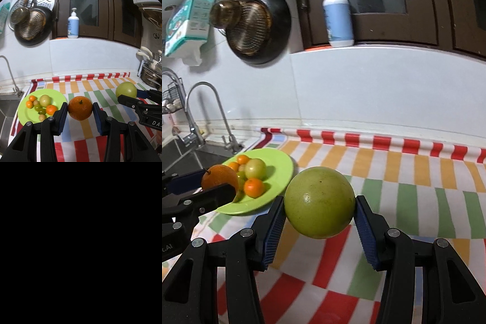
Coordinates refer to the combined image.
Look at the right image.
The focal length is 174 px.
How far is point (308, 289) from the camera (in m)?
0.173
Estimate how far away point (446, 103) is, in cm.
30.4
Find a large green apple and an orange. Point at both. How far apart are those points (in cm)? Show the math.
Large green apple: pixel (320, 202), depth ≈ 9.3 cm
Orange: pixel (218, 180), depth ≈ 13.8 cm
Offset across the image ≈ 9.2 cm
Depth offset = 13.8 − 9.3 = 4.5 cm
Total distance = √(offset across the image² + depth offset²) = √(9.2² + 4.5²) = 10.2 cm
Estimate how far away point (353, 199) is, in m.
0.106
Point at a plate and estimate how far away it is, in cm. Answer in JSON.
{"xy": [280, 167], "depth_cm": 38.7}
